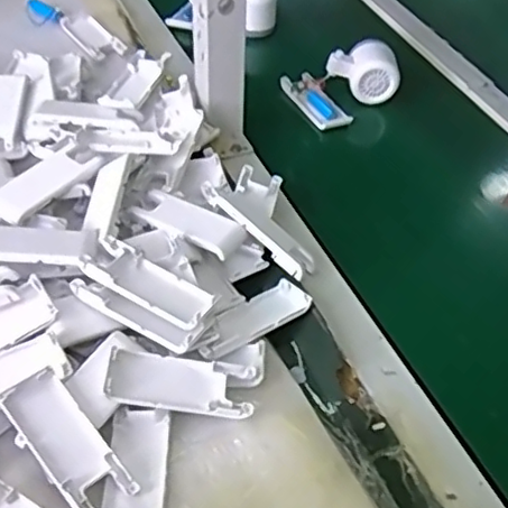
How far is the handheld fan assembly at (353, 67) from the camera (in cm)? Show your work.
Endpoints: (298, 109), (396, 59)
True size ≈ 13.0 cm
Apparent size = √((396 − 298)² + (109 − 59)²) = 110 px
Focal length ≈ 670 px
Distance = focal length × true size / apparent size = 670 × 13.0 / 110 = 79.2 cm
